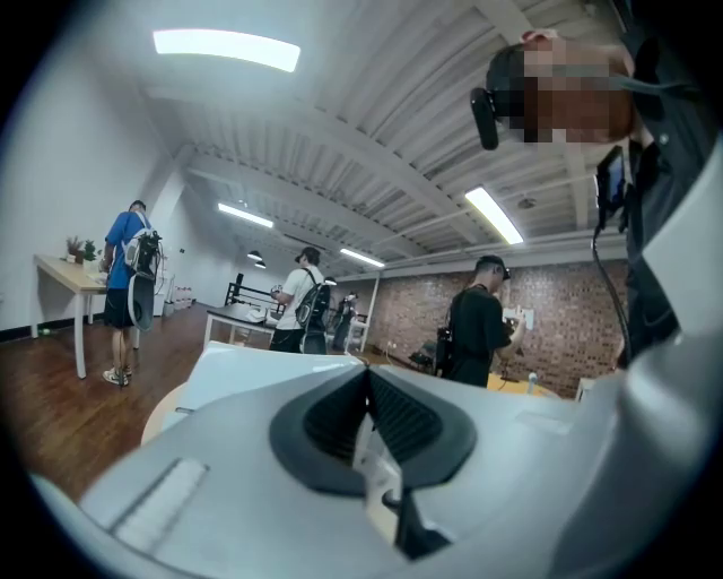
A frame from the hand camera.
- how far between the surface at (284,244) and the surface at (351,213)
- Around 2.71 meters.
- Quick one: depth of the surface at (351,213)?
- Around 2.98 meters.
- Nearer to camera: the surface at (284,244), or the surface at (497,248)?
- The surface at (497,248).
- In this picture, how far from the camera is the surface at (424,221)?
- Around 2.85 meters.
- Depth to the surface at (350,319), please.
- Around 3.91 meters.
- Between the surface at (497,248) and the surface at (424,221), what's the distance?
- Around 1.31 meters.
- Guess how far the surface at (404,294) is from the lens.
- Around 4.27 meters.
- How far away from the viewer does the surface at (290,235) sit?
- Around 4.19 meters.
